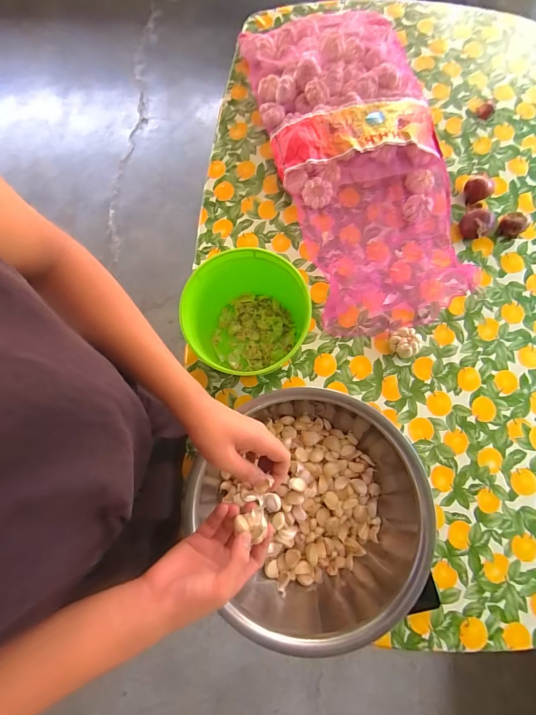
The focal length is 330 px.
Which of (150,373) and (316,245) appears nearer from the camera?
(150,373)

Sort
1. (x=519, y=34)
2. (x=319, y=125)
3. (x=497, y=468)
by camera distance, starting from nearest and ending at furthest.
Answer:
1. (x=497, y=468)
2. (x=319, y=125)
3. (x=519, y=34)

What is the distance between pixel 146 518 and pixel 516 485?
0.649 m

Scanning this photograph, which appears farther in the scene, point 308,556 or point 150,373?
point 308,556

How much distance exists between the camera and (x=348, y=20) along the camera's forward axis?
2.603ft

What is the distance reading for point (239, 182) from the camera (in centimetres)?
76.1

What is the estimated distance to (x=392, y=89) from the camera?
2.400ft

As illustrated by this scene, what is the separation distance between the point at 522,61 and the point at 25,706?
4.579 feet

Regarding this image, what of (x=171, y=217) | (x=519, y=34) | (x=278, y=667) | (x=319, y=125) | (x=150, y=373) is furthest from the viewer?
(x=171, y=217)

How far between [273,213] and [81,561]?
70.0 centimetres

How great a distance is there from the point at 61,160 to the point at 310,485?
1.869 metres

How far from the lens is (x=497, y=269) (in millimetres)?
708

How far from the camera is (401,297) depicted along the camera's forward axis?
692 mm

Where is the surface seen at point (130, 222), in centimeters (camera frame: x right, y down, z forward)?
(-64.4, -63.1, 155.3)

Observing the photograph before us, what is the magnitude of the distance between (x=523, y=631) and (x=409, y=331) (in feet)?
1.801

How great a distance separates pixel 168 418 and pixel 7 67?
91.15 inches

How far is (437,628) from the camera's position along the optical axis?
57.3 centimetres

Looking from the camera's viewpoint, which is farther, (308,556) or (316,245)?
(316,245)

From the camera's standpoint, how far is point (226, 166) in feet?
2.573

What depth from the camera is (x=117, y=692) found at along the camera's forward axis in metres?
1.180

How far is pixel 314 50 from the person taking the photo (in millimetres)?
759

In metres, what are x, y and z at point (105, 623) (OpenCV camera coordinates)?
(-0.159, 0.261, 0.326)

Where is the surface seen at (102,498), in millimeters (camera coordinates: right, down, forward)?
(-139, 119, 280)
